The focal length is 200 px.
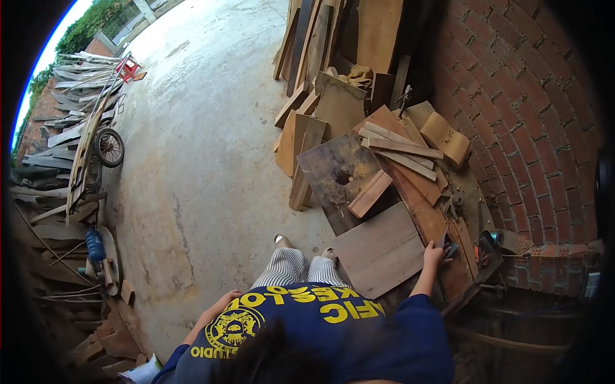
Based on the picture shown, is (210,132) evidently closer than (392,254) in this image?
No

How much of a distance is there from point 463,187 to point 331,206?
1.935ft

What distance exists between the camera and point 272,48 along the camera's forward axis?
1.921m

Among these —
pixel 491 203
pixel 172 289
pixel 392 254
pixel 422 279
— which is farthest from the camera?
pixel 172 289

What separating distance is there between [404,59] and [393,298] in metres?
1.173

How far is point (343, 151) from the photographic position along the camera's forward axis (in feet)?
2.379

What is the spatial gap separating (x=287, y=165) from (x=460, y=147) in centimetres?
113.1

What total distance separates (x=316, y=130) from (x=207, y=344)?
3.600 feet

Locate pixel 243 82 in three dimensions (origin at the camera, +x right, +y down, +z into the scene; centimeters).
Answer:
(-72.2, -120.0, 181.0)

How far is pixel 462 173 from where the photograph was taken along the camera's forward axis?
651 mm

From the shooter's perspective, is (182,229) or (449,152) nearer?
(449,152)

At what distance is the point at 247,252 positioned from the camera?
1.444m

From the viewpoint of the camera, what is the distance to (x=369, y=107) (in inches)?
43.12

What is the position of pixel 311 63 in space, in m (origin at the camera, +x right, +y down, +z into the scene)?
(0.018, -0.975, 1.259)

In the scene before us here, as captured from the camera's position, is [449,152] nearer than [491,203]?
Yes

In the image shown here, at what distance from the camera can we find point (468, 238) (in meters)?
0.600

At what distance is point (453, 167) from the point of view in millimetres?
649

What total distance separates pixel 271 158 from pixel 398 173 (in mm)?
1128

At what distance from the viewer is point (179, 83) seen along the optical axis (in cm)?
198.9

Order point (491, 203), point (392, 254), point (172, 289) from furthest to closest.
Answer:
point (172, 289) > point (491, 203) > point (392, 254)

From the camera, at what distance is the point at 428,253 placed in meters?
0.553

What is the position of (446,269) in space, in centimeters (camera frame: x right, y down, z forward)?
(51.4, 28.9, 56.3)

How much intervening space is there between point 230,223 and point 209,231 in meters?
0.210
